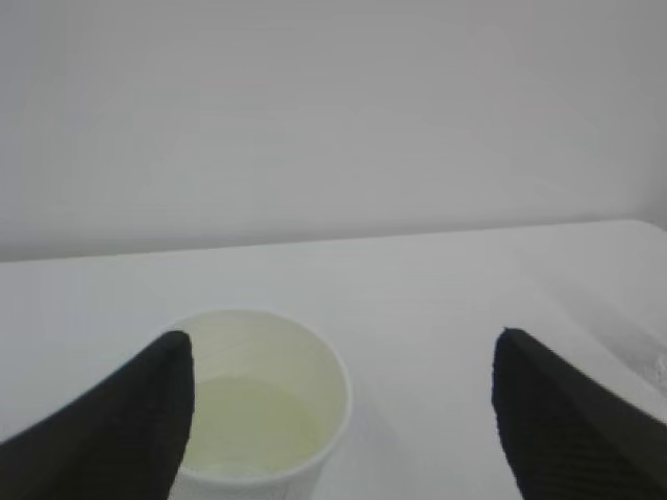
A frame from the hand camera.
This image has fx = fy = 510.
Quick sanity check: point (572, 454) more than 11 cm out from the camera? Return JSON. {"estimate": false}
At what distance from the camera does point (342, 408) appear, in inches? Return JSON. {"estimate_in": 8.1}
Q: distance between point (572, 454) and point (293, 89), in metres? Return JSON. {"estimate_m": 0.418}
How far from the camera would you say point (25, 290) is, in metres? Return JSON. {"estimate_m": 0.408}
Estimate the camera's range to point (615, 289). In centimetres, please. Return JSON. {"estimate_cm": 56.5}
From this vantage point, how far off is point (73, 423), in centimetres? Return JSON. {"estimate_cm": 7.5}
